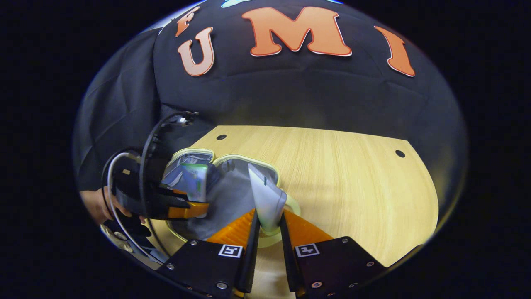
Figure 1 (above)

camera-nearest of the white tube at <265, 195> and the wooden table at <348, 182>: The white tube
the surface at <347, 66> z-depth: 29.9 cm
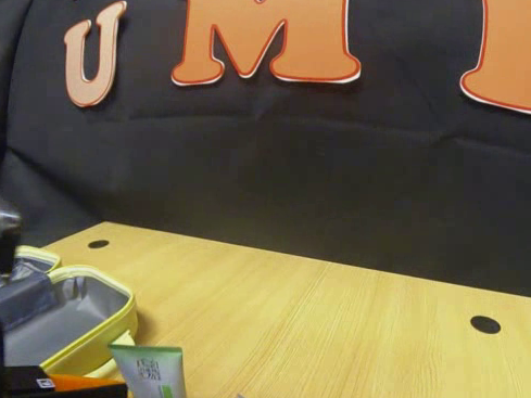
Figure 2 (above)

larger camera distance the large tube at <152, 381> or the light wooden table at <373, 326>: The light wooden table
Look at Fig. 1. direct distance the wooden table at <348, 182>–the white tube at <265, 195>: 33.8 cm
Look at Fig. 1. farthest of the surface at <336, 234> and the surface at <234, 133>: The surface at <234, 133>
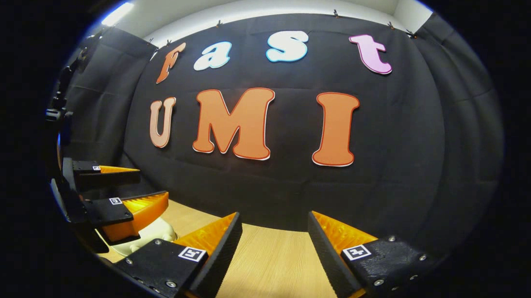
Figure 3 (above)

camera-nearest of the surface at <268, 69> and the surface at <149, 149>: The surface at <268, 69>
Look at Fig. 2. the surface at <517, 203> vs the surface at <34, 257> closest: The surface at <517, 203>
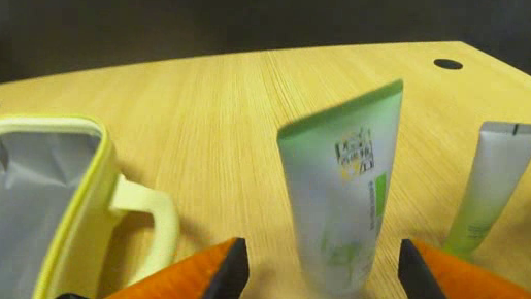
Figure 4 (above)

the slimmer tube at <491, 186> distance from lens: 14.6 cm
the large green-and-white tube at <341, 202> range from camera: 12.5 cm
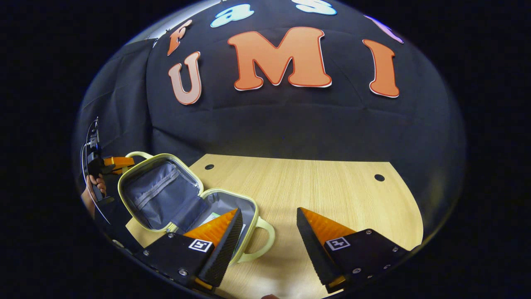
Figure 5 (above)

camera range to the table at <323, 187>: 46.5 cm
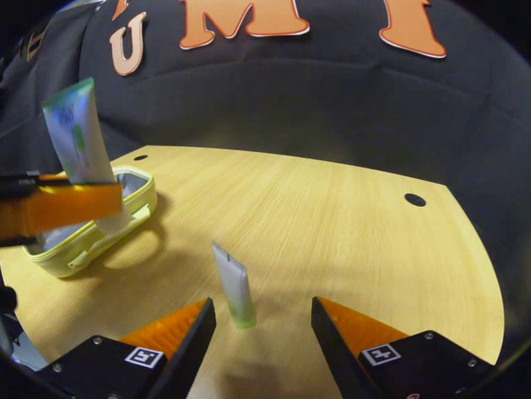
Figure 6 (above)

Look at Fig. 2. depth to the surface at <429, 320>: 46.8 cm
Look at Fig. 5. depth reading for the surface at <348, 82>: 34.7 cm
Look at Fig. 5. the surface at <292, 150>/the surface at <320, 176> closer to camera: The surface at <320, 176>
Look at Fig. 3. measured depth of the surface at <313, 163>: 55.6 cm
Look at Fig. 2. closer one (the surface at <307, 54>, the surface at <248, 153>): The surface at <307, 54>
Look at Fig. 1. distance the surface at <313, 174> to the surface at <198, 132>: 77.0 cm
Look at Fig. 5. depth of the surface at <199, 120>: 61.8 cm
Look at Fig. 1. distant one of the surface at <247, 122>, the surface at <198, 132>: The surface at <198, 132>
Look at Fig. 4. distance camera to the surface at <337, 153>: 11.4 cm
